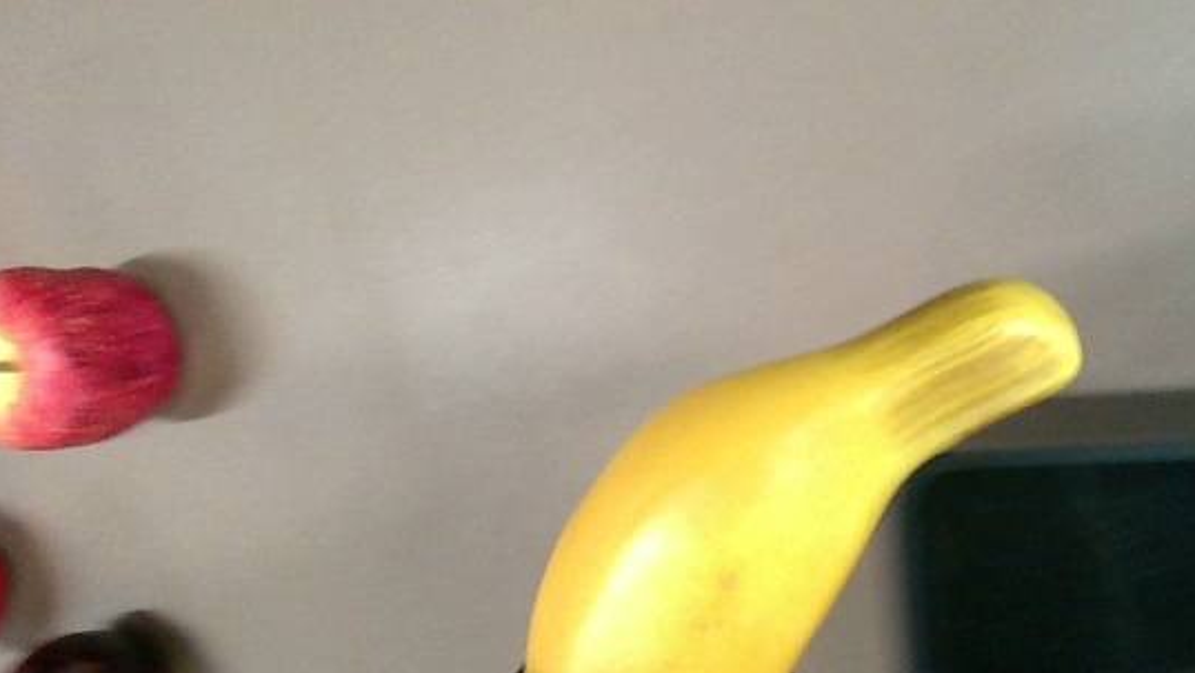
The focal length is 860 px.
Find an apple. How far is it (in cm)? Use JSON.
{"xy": [85, 338], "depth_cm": 30.5}
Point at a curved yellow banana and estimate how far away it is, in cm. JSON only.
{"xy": [707, 556], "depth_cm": 11.7}
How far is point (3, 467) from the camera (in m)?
0.392
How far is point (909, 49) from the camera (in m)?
0.274
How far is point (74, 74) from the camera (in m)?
0.342
